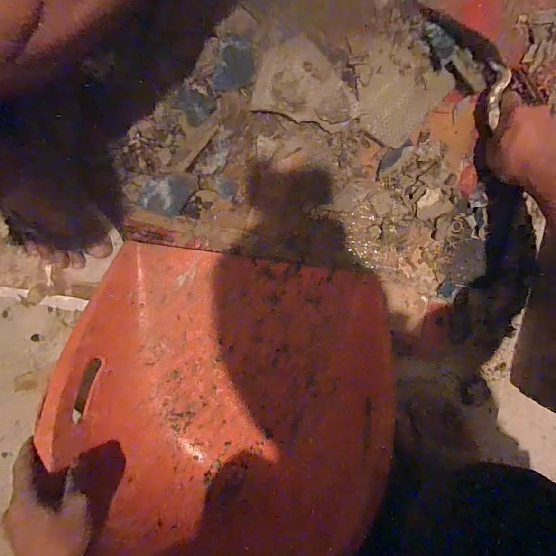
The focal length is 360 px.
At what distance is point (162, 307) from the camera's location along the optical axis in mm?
552

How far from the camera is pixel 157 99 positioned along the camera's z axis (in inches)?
21.09

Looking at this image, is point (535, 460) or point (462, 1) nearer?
point (462, 1)

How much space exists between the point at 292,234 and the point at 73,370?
34.8cm

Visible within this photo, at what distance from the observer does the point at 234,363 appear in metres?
0.561

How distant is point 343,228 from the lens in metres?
0.527

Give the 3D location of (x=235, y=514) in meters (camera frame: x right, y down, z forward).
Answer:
(-0.060, 0.348, 0.525)

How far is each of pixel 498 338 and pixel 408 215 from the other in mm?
250

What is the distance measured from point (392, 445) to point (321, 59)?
557 millimetres

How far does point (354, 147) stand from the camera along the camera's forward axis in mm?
515

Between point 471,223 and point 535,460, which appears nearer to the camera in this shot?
point 471,223

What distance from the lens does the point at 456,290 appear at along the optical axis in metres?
0.530

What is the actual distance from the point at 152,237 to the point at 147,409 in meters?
0.258

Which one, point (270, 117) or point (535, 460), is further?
point (535, 460)

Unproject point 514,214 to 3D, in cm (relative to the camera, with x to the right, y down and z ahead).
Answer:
(36.0, -9.7, 51.3)

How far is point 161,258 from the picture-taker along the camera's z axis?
54.5 cm

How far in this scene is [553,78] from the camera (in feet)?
1.630

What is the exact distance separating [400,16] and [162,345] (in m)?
0.585

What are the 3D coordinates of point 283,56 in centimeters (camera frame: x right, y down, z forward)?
(1.0, -29.5, 48.2)

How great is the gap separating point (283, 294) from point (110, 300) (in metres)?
0.246

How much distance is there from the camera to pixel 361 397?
0.523 m
